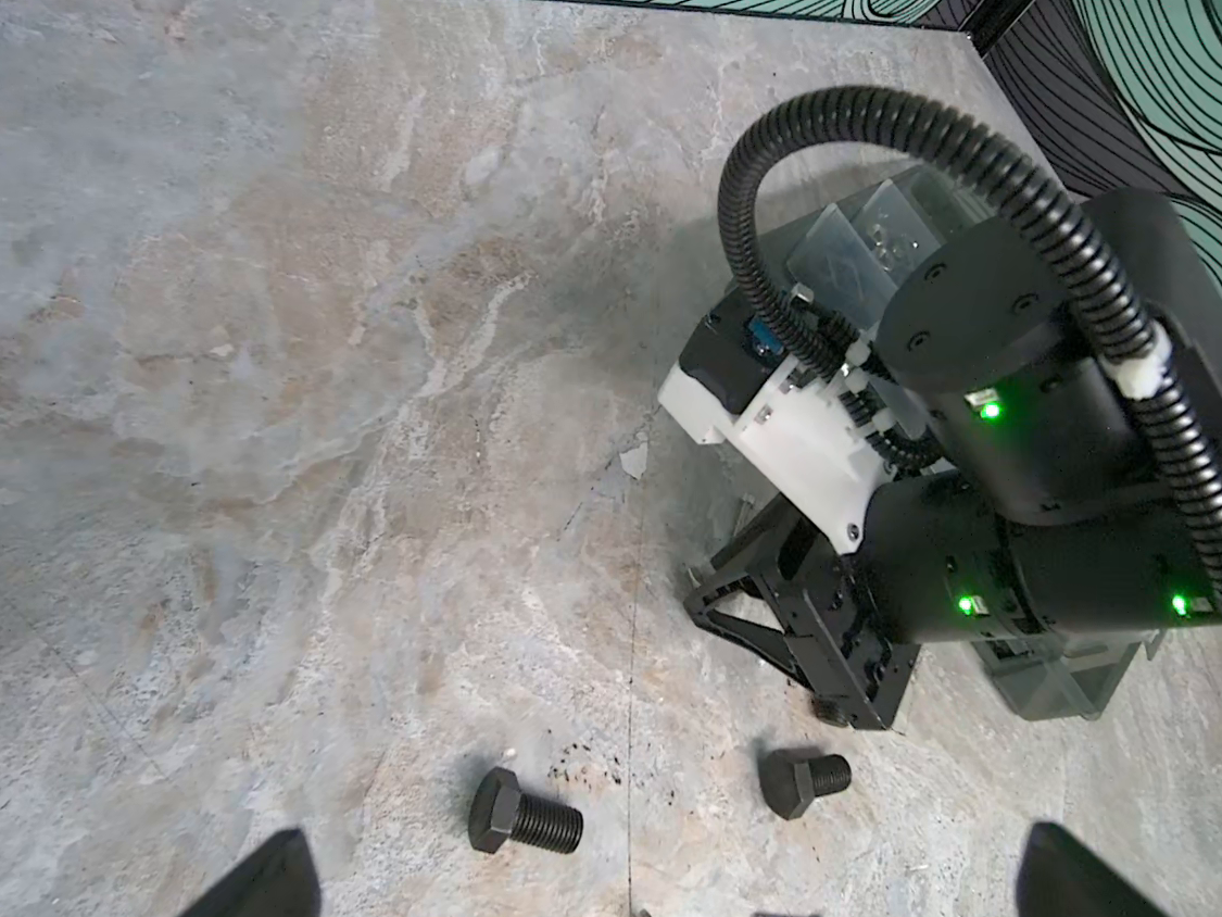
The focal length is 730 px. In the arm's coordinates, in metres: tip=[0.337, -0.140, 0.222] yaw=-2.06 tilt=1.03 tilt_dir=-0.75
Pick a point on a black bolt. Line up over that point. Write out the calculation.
Black bolt: at (506, 816)
Going straight down, the gripper lands at: (441, 864)
Error right in the image ~ 0.018 m
Error up in the image ~ 0.014 m
Image right, in the arm's axes = (cos(yaw), sin(yaw)) = (cos(-2.06), sin(-2.06)) = (-0.470, -0.883)
Image up, in the arm's axes = (-sin(yaw), cos(yaw)) = (0.883, -0.470)
Move = error right * image right + error up * image up = 0.018 * (-0.470, -0.883) + 0.014 * (0.883, -0.470) = (0.004, -0.022) m
New position = tip + move = (0.337, -0.140) + (0.004, -0.022) = (0.341, -0.162) m
Length of the move = sqrt(0.004**2 + (-0.022)**2) = 0.022 m
Lined up to begin with (within 0.02 m)? 0.022 >= 0.02, so no
